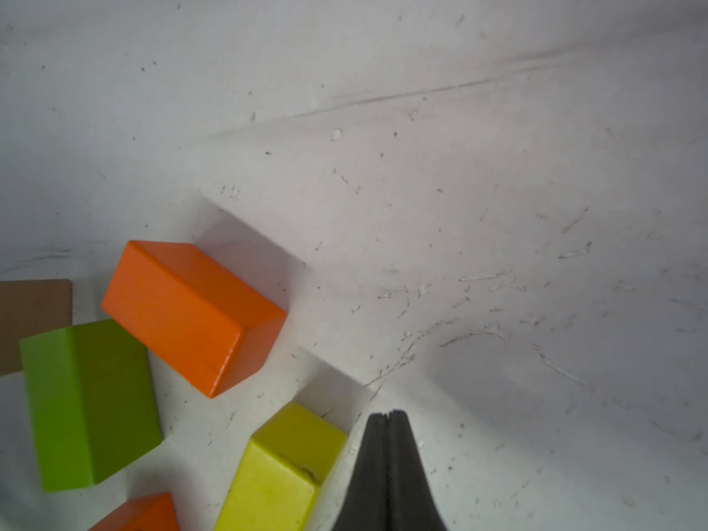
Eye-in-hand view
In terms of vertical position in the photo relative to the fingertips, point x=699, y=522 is further down.
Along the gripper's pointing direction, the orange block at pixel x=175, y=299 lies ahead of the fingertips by 31 mm.
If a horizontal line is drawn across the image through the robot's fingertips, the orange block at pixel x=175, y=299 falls above it.
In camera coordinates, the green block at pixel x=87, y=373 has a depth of 123 mm.
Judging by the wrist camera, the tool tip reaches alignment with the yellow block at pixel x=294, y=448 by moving down.
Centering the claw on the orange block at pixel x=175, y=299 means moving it 80 mm to the left and 25 mm up.
